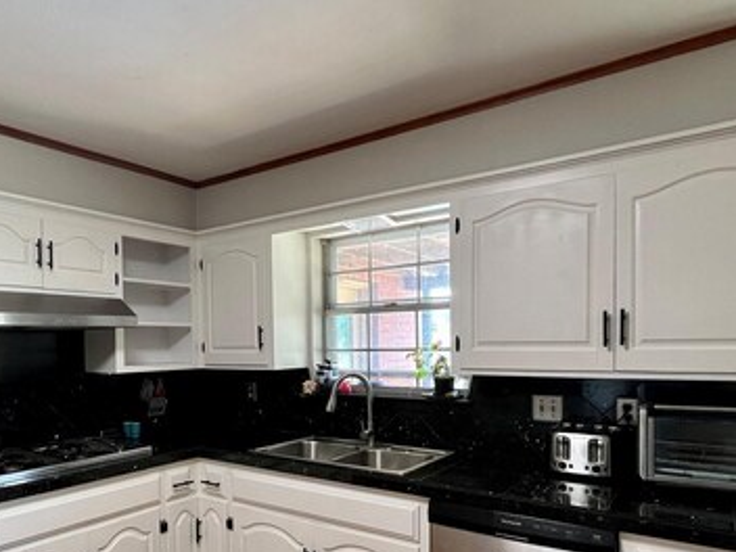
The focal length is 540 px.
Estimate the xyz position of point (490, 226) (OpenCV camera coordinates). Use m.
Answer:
(0.46, -0.17, 2.30)

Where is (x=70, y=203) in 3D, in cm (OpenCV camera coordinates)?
(-152, -36, 262)

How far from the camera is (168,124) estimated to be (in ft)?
8.21

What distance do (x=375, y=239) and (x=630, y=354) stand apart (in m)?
1.53

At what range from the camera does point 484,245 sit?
230cm

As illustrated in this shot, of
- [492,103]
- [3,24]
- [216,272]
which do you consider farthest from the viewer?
[216,272]

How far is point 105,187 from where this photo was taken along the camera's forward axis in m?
2.82

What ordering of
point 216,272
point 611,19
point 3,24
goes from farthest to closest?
point 216,272
point 611,19
point 3,24

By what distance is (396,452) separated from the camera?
8.63 ft

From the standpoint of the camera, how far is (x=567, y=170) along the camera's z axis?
7.18 feet

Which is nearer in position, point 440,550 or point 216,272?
point 440,550

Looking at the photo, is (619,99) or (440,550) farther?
(619,99)

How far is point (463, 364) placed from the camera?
229 cm

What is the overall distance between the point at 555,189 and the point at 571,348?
591mm

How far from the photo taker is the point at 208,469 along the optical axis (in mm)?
2501

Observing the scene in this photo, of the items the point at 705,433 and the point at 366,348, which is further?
the point at 366,348

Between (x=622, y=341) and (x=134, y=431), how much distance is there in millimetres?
2331

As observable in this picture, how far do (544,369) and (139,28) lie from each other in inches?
72.4

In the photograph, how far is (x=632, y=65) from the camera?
2219 mm

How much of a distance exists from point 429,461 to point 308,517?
600 millimetres

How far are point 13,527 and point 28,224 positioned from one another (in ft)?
4.36

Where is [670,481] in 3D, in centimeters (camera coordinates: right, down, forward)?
(103, 73, 195)

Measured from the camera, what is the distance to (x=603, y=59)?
7.29 ft
